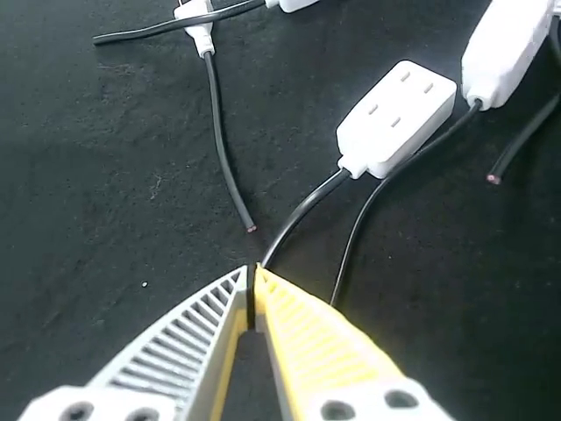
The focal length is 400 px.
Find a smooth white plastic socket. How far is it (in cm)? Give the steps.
Pixel: (409, 103)
Edge pixels: (346, 169), (437, 75)
Apparent size = √((437 - 346)² + (169 - 75)²) = 131 px
Physical size ≈ 5.3 cm
Distance from the camera = focal length × physical size / apparent size = 400 × 5.3 / 131 = 16.2 cm
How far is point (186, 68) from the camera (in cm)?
23.7
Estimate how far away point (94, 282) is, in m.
0.196
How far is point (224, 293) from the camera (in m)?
0.111
